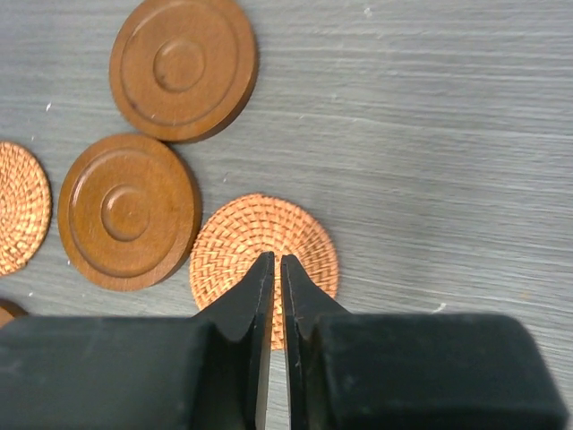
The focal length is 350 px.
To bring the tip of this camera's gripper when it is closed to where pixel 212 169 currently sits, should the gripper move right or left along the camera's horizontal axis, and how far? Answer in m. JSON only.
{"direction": "left", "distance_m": 0.045}

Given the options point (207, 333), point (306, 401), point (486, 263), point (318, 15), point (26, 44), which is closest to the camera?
point (207, 333)

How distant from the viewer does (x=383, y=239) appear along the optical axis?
0.213m

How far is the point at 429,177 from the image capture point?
0.209 m

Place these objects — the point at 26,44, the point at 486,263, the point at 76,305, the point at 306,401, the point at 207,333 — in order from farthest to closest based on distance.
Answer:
the point at 26,44
the point at 76,305
the point at 486,263
the point at 306,401
the point at 207,333

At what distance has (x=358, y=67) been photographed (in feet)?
0.727

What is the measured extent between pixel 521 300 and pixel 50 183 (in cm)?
33.1

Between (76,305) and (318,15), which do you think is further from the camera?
(76,305)

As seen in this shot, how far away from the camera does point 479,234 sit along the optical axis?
0.202m

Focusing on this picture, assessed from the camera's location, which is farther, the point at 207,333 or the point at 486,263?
the point at 486,263

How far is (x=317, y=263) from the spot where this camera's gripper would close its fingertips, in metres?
0.072

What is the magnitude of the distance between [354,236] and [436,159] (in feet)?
0.217

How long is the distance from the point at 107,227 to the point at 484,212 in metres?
0.245

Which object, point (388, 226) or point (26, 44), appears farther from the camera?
point (26, 44)

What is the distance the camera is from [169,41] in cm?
24.4

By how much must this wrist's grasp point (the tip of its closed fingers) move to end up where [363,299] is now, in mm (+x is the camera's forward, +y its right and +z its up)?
(65, 52, -31)

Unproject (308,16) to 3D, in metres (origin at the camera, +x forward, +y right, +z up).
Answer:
(0.230, 0.018, 0.134)

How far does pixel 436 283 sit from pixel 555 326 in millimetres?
65

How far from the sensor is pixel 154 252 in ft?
0.775

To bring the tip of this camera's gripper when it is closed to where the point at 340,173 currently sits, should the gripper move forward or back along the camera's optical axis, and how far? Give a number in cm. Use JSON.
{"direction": "forward", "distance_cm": 7.2}

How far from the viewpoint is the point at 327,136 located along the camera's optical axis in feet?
0.735

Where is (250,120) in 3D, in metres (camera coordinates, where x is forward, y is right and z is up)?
(0.236, -0.021, 0.066)

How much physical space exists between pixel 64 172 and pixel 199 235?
0.126 metres

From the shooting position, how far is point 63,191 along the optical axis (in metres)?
0.254

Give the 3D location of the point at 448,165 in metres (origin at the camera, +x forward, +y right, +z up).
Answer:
(0.207, 0.098, 0.032)

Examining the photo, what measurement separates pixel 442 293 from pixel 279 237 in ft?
0.334

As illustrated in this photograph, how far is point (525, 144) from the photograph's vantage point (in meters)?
0.198
